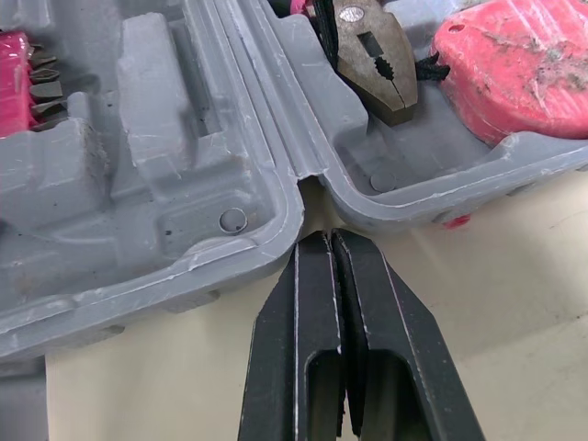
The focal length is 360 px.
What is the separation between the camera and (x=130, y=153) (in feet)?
0.359

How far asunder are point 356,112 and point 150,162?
6.1 cm

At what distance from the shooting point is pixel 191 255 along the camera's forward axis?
0.083 meters

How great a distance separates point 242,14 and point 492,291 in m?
0.116

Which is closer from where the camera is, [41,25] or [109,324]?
[109,324]

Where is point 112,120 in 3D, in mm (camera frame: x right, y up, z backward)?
(-58, 33, -116)

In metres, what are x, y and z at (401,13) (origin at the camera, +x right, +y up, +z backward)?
(0.037, 0.072, -0.122)

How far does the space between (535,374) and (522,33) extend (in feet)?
0.326

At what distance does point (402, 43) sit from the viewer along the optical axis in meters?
0.115

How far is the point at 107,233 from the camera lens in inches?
3.97

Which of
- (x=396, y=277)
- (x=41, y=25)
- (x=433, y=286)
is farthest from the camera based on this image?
(x=41, y=25)

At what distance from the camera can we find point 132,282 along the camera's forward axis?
81mm

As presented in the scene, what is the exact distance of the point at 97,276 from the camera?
9.7 cm

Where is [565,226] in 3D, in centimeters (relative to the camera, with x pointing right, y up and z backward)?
(7.7, -0.1, -10.1)

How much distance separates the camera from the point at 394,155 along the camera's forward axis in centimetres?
11.1

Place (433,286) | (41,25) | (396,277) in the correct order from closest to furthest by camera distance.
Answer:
(396,277), (433,286), (41,25)

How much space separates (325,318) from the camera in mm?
63

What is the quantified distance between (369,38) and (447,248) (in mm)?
72

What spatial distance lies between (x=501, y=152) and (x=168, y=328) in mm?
100

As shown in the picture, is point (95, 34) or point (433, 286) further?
point (95, 34)

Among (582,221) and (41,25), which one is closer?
(582,221)

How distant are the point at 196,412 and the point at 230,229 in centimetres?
4.7

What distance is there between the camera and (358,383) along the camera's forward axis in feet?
0.201
